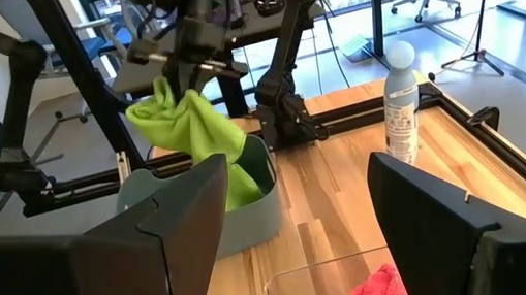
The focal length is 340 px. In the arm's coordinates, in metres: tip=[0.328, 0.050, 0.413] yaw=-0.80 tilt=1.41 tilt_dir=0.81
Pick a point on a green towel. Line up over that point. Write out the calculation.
Green towel: at (183, 128)
Spot straight below the gripper: below the picture
Error right in the picture ≈ -0.174 m
Error up in the picture ≈ 0.309 m
Picture right, in the arm's axes = (cos(yaw), sin(yaw)) = (cos(-0.80), sin(-0.80)) = (0.697, -0.717)
Picture up, in the arm's axes = (-sin(yaw), cos(yaw)) = (0.717, 0.697)
Move = error right × picture right + error up × picture up = -0.174 × (0.697, -0.717) + 0.309 × (0.717, 0.697) = (0.100, 0.340) m
Target = tip + move = (0.328, 0.050) + (0.100, 0.340) = (0.428, 0.390) m
Distance to move = √(0.100² + 0.340²) = 0.354 m
Lined up to begin with (within 0.02 m)? 0.354 ≥ 0.02, so no
